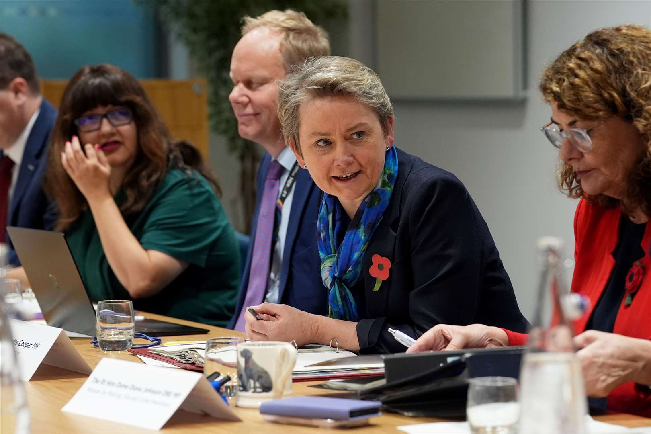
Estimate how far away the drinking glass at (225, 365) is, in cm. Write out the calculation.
Endpoints: (237, 337), (228, 399)
Physical size ~ 10.2 cm
Size in the image = sqrt((237 - 228)**2 + (399 - 337)**2) = 63 px
Focal length ~ 2780 px
Depth = focal length * physical size / size in the image = 2780 * 10.2 / 63 = 450.1 cm
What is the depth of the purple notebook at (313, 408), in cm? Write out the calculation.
Endpoints: (260, 404), (379, 411)
Physical size ~ 18.6 cm
Size in the image = sqrt((379 - 260)**2 + (411 - 404)**2) = 119 px
Depth = focal length * physical size / size in the image = 2780 * 18.6 / 119 = 434.5 cm
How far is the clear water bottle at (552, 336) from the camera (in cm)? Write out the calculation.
Endpoints: (553, 237), (552, 433)
Physical size ~ 29.0 cm
Size in the image = sqrt((553 - 552)**2 + (433 - 237)**2) = 196 px
Depth = focal length * physical size / size in the image = 2780 * 29.0 / 196 = 411.3 cm
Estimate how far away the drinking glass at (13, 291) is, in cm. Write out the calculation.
Endpoints: (12, 278), (13, 305)
Physical size ~ 5.1 cm
Size in the image = sqrt((13 - 12)**2 + (305 - 278)**2) = 27 px
Depth = focal length * physical size / size in the image = 2780 * 5.1 / 27 = 525.1 cm
